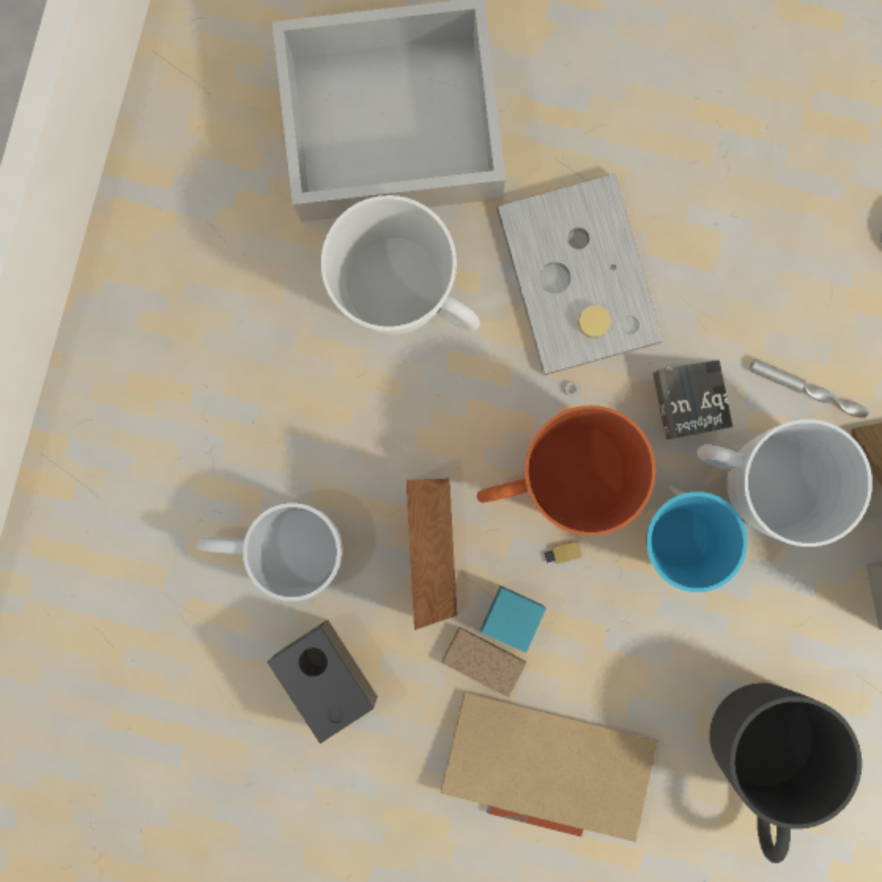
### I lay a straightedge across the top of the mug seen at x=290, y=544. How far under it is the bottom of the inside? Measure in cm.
about 5.4 centimeters

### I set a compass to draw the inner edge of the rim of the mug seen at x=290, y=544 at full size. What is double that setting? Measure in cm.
about 6.5 centimeters

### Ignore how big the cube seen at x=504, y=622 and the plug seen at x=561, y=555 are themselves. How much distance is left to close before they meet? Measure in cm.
about 3.0 centimeters

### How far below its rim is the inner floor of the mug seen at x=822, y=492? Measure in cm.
about 10.1 centimeters

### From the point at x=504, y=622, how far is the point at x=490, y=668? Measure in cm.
about 4.5 centimeters

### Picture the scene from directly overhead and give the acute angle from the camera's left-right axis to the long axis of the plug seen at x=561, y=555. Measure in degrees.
about 14°

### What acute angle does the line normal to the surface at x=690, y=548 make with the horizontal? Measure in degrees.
about 90°

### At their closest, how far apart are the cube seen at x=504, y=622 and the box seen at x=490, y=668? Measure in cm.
about 0.6 centimeters

